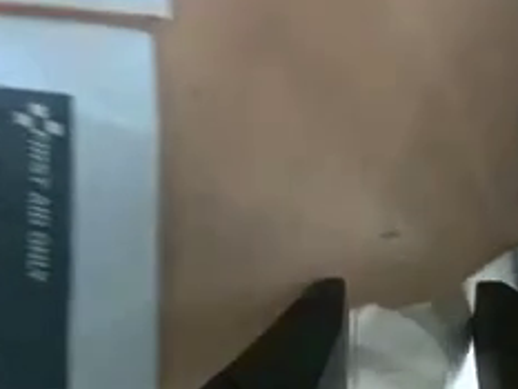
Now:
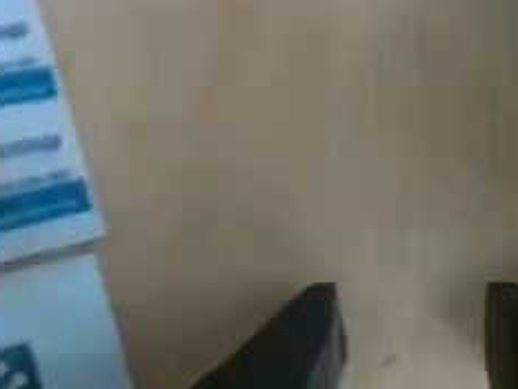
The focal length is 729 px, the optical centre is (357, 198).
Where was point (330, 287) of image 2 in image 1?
on the gripper
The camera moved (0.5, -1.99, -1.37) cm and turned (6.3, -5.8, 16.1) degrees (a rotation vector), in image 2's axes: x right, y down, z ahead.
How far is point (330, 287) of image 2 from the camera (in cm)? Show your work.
In image 1: it moves with the camera, so can't triangulate
Depth: about 10.4 cm
